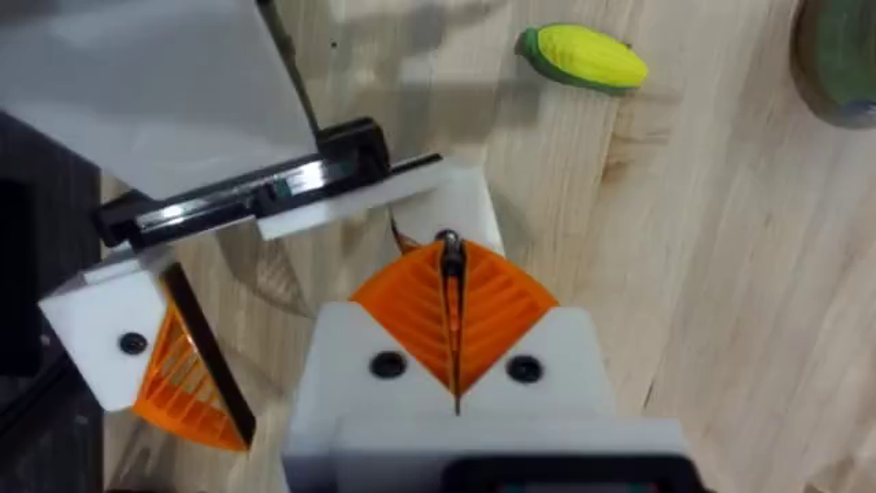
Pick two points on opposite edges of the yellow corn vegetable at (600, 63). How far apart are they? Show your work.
Real size ~ 9.0 cm
Edge pixels: (520, 37), (645, 78)
Apparent size = sqrt((645 - 520)**2 + (78 - 37)**2) = 132 px
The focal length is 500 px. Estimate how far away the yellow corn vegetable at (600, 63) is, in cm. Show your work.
Distance = focal length * real size / apparent size = 500 * 9.0 / 132 = 34.1 cm
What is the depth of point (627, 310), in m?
0.41
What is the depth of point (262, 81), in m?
0.13
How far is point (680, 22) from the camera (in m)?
0.36
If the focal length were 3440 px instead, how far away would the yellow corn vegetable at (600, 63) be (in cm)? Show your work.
Distance = focal length * real size / apparent size = 3440 * 9.0 / 132 = 234.5 cm
